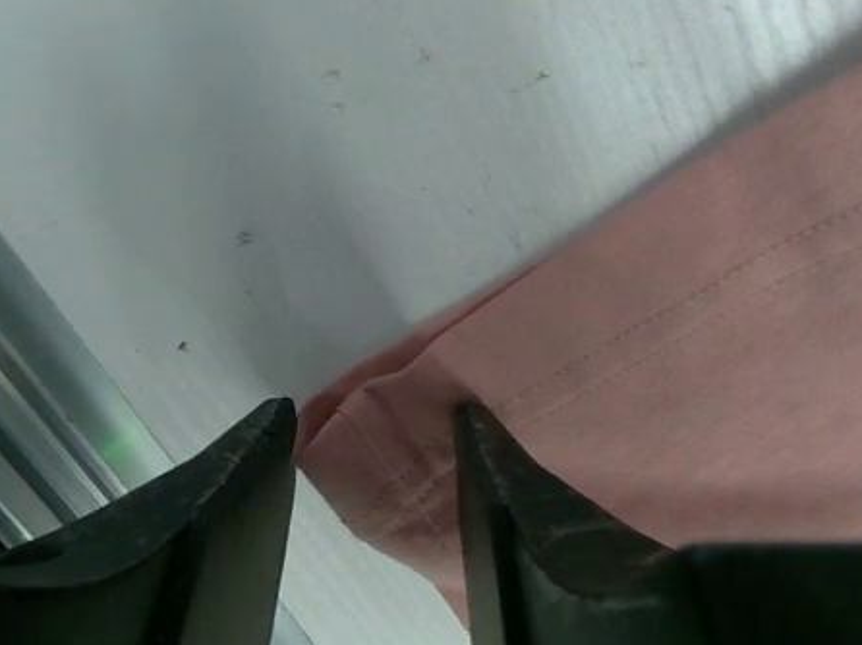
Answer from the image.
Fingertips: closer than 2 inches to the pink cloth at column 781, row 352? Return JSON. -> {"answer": false}
